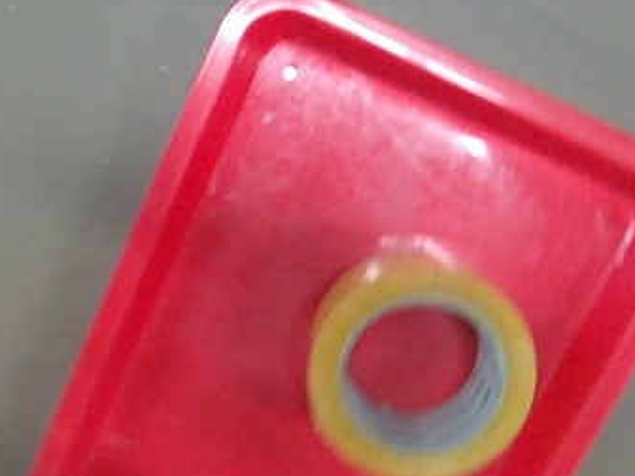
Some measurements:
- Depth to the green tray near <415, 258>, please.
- Not in view.
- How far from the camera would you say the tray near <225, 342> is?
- 16.1 inches.
